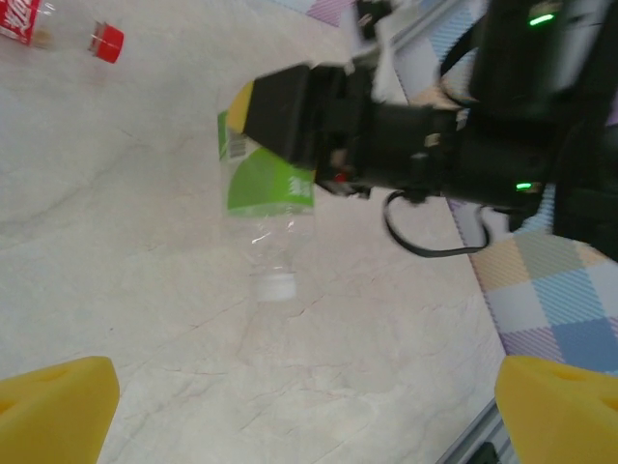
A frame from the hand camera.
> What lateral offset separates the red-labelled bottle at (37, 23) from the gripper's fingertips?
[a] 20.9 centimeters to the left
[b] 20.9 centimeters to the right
[a]
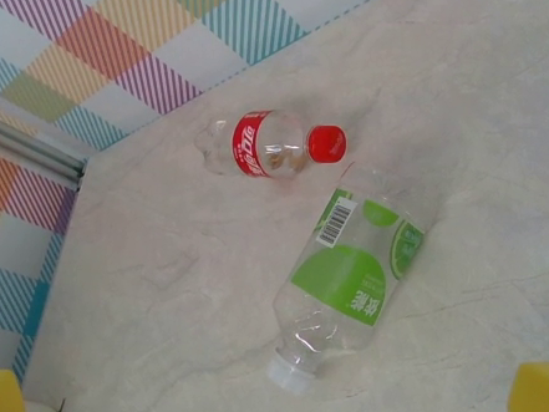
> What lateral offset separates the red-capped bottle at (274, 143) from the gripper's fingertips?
1.3 centimeters to the right
